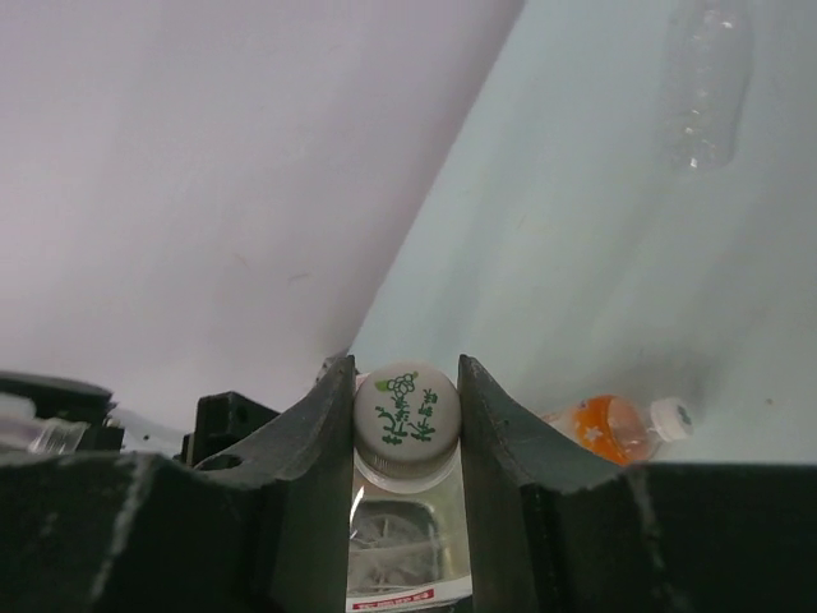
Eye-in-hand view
(1) What's the minimum gripper opening that fits around the white cap at pixel (670, 414)? Reply in plain English.
Solution: Around 27 mm, I'd say.
(2) Say the depth of the white cap at pixel (670, 414). Reply in plain English.
Solution: Depth: 356 mm.
(3) Work out how far the orange bottle is from the camera's viewpoint. Reply in plain English.
Solution: 376 mm from the camera.
